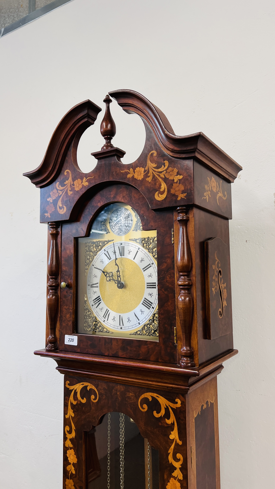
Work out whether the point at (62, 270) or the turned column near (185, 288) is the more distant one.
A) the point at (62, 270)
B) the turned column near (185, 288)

A) the point at (62, 270)

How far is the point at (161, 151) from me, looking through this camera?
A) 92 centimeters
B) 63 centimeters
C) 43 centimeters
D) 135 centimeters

D) 135 centimeters

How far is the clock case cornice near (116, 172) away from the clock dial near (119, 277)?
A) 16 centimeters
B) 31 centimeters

B) 31 centimeters

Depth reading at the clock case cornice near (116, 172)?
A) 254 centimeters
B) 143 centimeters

B) 143 centimeters

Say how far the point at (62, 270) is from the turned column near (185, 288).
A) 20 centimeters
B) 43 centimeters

B) 43 centimeters

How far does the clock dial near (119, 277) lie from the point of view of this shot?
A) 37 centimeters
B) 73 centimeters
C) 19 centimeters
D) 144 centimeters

D) 144 centimeters

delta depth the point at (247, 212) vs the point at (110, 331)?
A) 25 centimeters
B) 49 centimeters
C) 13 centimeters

A) 25 centimeters

